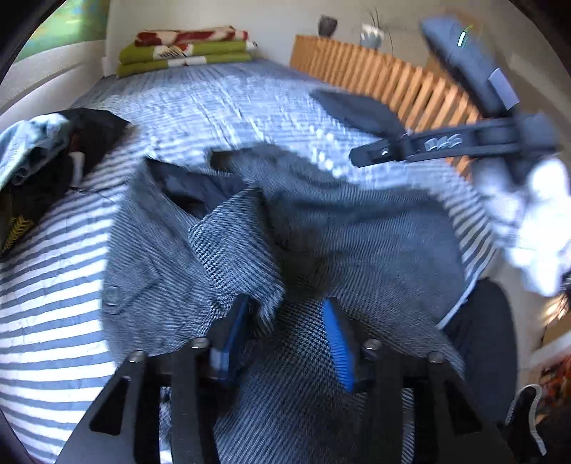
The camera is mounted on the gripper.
Q: How much is the distance from the point at [197, 197] to the striped bed at pixel [250, 104]? Report lengths in cm.
A: Roughly 39.3 cm in a straight line.
Q: Relative to the camera, is the striped bed at pixel [250, 104] nearer than the point at [429, 127]? (Y/N)
A: Y
Q: distance the point at [279, 205] and the point at [429, 127]
Report lengths in cm.
A: Straight line: 79.3 cm.
Q: Of the two, the point at [160, 86] and the point at [295, 226], which is closest to the camera?
A: Closer: the point at [295, 226]
Q: How far is the point at [197, 197] from me, looking through this camera? Report lengths in cm.
A: Approximately 21.5 cm.
